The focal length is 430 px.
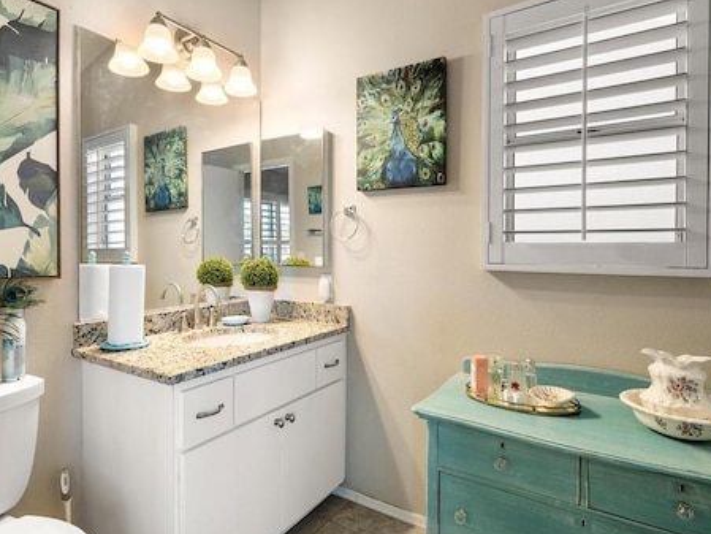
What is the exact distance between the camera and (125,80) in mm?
1689

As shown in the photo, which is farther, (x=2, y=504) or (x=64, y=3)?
(x=64, y=3)

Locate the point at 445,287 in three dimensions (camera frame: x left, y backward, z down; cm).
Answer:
(-39, -190, 9)

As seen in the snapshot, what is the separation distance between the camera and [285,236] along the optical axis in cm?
230

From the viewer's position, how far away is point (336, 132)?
2152 mm

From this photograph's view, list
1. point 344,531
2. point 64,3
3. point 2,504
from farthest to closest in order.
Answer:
1. point 344,531
2. point 64,3
3. point 2,504

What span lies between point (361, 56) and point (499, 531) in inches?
79.8

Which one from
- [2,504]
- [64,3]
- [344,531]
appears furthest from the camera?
[344,531]

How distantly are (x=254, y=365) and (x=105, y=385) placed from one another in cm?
53

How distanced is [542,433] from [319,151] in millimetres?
1556

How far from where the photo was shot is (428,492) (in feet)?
4.90

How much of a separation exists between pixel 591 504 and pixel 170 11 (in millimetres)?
2478

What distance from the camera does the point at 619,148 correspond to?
152 cm

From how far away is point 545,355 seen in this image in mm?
1719

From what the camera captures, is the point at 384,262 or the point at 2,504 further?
the point at 384,262

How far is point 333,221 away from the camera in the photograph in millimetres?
2181

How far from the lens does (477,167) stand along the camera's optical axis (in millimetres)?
1809

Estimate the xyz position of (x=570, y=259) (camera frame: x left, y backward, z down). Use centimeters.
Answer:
(-78, -161, -3)

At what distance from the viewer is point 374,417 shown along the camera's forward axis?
212 centimetres

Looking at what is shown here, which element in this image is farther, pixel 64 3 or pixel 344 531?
pixel 344 531

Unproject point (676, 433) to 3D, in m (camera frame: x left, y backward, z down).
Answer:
(-0.90, -1.28, 0.47)

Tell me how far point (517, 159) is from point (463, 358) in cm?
85

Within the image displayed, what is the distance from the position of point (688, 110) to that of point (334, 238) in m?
1.44
